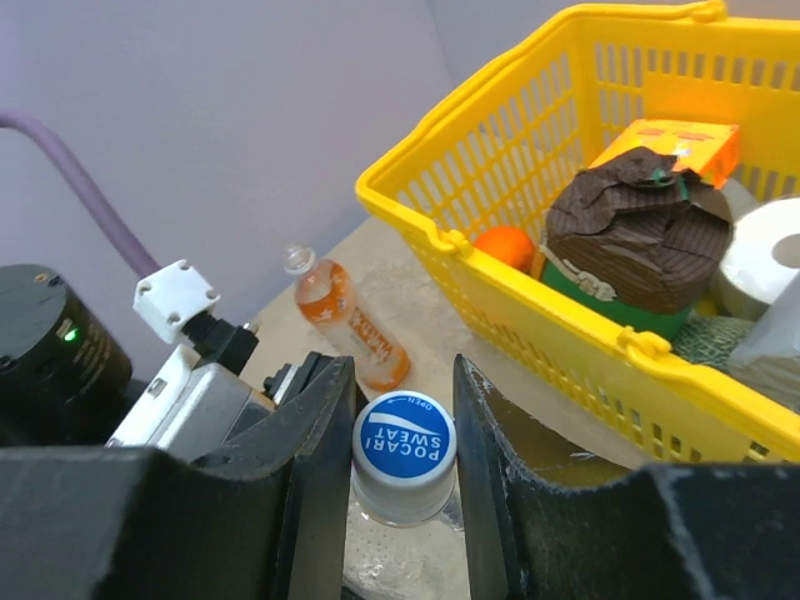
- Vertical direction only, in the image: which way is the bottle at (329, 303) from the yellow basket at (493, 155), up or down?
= down
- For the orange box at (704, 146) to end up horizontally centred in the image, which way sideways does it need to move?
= left
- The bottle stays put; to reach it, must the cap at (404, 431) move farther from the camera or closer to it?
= farther
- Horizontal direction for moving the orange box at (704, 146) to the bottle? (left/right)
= left
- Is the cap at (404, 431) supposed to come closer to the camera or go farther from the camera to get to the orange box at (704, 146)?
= farther
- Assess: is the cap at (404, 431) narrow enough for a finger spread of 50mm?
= Yes
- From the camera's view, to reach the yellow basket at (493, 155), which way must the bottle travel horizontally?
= right
